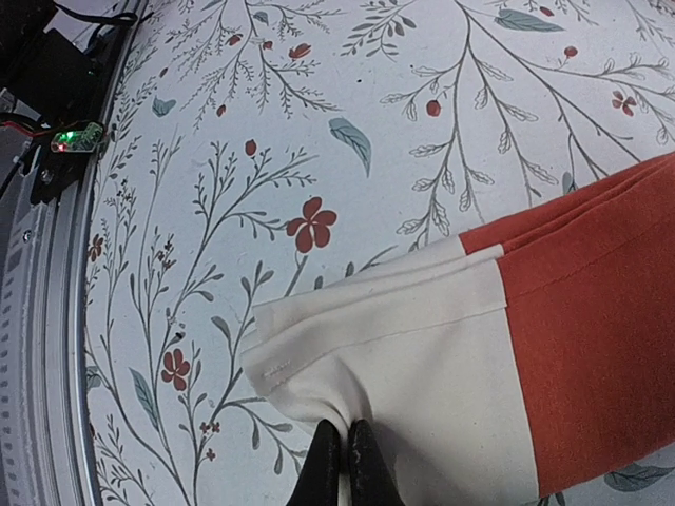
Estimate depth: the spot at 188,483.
108 millimeters
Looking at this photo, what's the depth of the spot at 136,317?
140 millimeters
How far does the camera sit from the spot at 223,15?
205 millimeters
